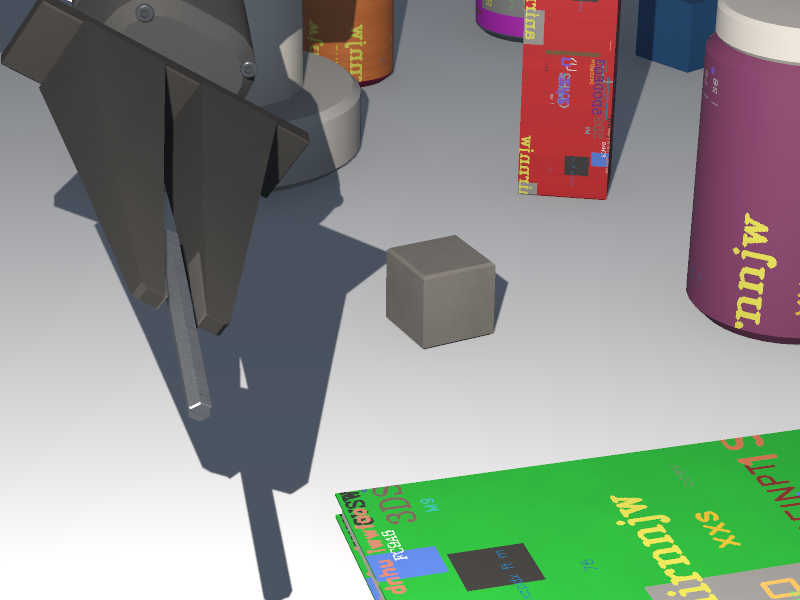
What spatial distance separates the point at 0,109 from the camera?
41.04 inches

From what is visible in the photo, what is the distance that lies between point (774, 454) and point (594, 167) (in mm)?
265

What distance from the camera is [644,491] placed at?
67.1 cm

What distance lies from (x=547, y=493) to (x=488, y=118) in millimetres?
403

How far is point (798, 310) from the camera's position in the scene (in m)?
0.783

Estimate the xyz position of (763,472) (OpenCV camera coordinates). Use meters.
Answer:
(0.129, 0.061, 0.684)

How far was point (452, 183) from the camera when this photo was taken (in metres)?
0.953

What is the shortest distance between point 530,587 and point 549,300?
0.772 feet

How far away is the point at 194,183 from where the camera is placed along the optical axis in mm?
507

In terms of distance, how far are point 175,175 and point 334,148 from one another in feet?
1.422

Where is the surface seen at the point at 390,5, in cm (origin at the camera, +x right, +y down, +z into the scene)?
(-0.5, -16.4, 107.1)

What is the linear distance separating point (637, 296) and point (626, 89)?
0.893 feet

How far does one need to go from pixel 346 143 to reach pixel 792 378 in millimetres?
287

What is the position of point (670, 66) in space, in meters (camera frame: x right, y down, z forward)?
(0.157, -0.135, 1.117)

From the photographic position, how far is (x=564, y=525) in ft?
2.135

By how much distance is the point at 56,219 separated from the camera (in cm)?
90.7

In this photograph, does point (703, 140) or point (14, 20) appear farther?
point (14, 20)

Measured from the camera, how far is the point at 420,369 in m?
0.773

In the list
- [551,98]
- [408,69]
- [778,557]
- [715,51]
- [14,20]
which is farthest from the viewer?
[14,20]

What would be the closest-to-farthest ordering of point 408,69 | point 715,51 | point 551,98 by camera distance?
point 715,51 < point 551,98 < point 408,69

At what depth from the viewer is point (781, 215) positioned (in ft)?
2.517

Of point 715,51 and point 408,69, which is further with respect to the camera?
point 408,69
